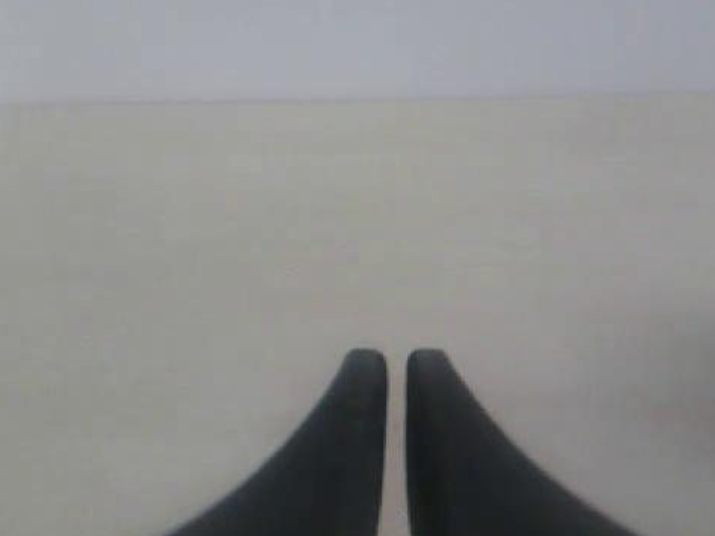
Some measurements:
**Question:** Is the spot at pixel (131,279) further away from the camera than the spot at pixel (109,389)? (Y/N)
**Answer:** Y

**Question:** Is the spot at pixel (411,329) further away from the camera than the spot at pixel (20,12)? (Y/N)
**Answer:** N

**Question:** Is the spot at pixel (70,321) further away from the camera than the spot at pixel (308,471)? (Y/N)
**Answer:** Y

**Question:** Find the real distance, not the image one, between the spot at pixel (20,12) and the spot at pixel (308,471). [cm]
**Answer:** about 70.8 cm

